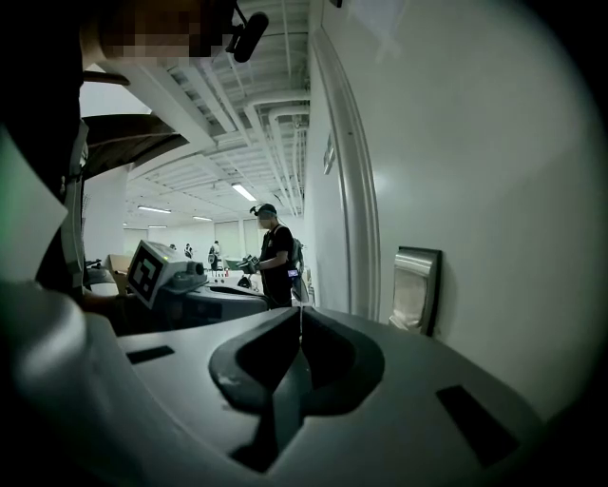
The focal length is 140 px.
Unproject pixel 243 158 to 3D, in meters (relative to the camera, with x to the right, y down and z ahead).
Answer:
(-0.956, -1.292, 2.017)

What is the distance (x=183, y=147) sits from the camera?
136.0cm

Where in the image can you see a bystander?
(275,257)

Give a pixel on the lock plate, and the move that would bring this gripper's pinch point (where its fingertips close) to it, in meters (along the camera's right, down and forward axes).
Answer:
[418,290], offset (0.137, 0.005, 0.025)

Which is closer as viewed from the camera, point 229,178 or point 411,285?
point 411,285

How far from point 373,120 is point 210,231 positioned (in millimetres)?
4701

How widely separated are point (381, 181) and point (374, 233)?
93 mm

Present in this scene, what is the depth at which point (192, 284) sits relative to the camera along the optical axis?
14.9 cm

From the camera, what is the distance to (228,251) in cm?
381.5

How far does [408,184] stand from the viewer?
5.78 inches

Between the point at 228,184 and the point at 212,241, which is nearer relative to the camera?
the point at 228,184

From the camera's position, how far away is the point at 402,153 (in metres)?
0.147

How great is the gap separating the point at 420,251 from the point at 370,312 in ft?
0.610

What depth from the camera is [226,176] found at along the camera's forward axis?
2464 millimetres

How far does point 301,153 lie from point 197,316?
2.144 m

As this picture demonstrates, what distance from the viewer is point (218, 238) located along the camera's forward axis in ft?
12.573

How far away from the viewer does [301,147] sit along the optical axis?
1.683 m

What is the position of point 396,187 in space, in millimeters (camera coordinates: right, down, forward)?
(129, -72, 173)

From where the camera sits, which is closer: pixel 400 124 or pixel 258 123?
pixel 400 124
